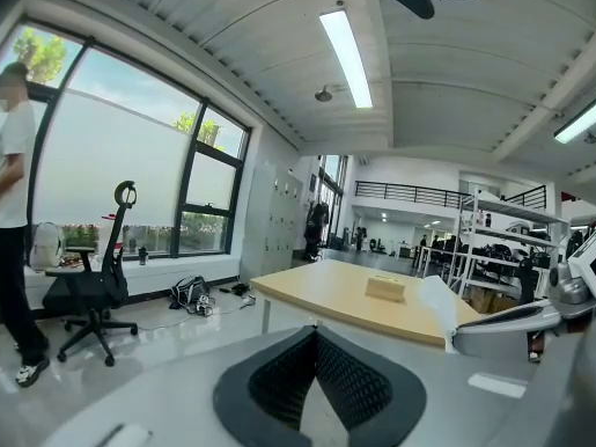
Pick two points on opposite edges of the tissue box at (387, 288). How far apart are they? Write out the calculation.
Physical span ≈ 16.1 cm
Edge pixels: (367, 284), (404, 292)
Span in the image = √((404 - 367)² + (292 - 284)²) = 38 px
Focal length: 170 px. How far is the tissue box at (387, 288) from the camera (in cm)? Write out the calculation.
Distance = focal length · physical span / span in the image = 170 · 16.1 / 38 = 72.0 cm
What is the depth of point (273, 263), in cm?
267.1
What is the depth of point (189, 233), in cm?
203.5
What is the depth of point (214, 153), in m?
2.061
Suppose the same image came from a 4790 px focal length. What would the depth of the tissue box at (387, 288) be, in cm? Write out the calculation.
Distance = focal length · physical span / span in the image = 4790 · 16.1 / 38 = 2029.4 cm
